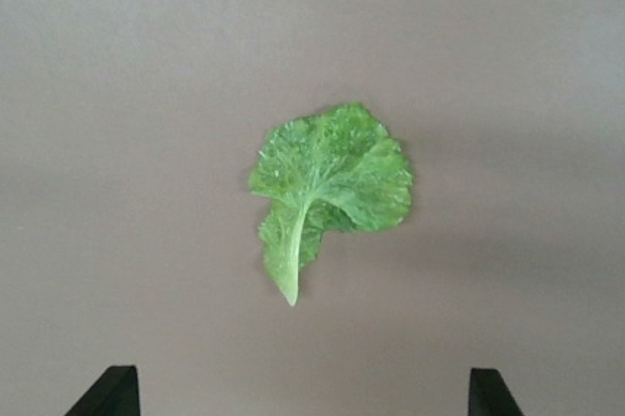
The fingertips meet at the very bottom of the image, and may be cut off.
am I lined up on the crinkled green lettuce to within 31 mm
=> No
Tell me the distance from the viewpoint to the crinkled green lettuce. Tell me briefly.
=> The camera is 463 mm from the crinkled green lettuce.
